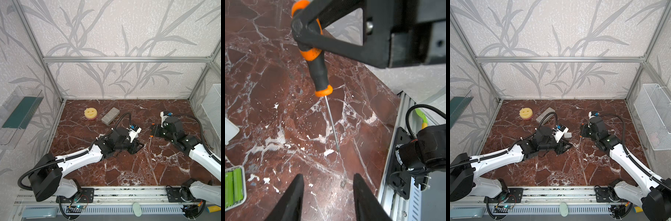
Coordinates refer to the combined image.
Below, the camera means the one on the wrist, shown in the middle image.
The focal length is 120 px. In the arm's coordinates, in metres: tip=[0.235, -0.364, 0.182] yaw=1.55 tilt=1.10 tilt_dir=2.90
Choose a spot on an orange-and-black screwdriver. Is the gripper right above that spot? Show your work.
Orange-and-black screwdriver: pixel (319, 73)
Spot straight below the gripper: (289, 191)
Offset right in the image ≈ -0.018 m, ignoring height (the point only appears right of the landing spot because of the viewpoint)
Offset up in the image ≈ 0.085 m
Image right, in the arm's axes = (cos(yaw), sin(yaw)) = (cos(1.55), sin(1.55)) = (0.021, 1.000)
Image up, in the arm's axes = (-sin(yaw), cos(yaw)) = (-1.000, 0.021)
Move = offset right × image right + offset up × image up = -0.018 × (0.021, 1.000) + 0.085 × (-1.000, 0.021) = (-0.085, -0.016) m
New position = tip + move = (0.235, -0.364) + (-0.085, -0.016) = (0.150, -0.380) m
Distance to move = √((-0.085)² + (-0.016)²) = 0.086 m
Lined up (within 0.02 m)? 0.086 ≥ 0.02, so no
